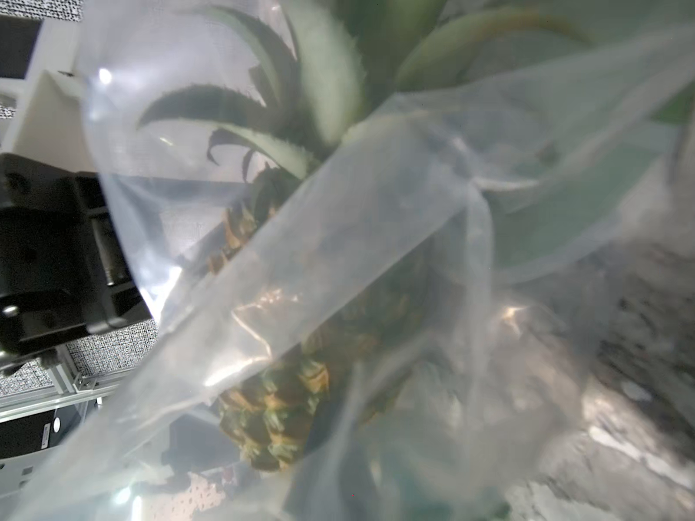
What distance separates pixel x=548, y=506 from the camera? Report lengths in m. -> 0.101 metres.
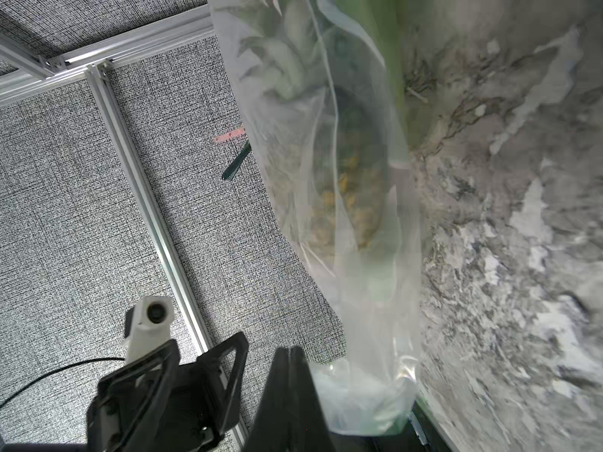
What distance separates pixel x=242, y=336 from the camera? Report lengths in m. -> 0.242 metres.
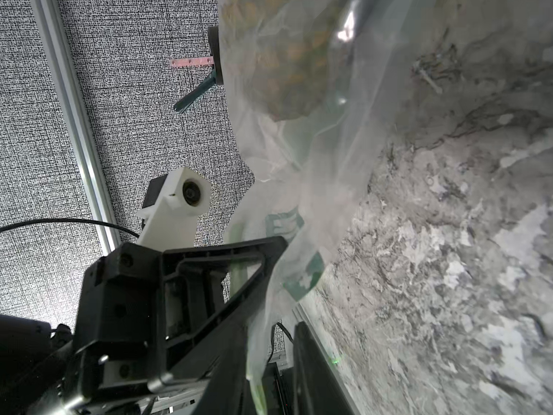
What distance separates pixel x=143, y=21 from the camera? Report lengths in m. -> 0.493 metres.
